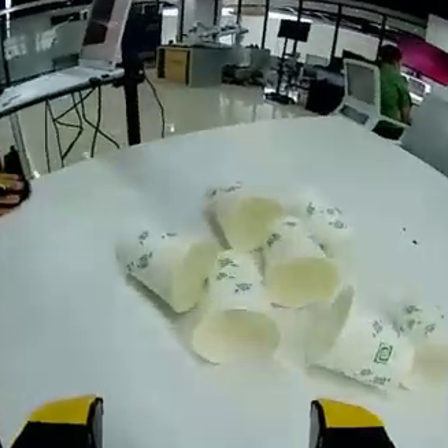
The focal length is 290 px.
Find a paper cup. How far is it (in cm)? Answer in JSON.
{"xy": [173, 263], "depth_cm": 25.0}
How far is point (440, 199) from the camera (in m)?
0.548
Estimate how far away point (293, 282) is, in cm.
27.0
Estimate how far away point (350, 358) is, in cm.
20.3
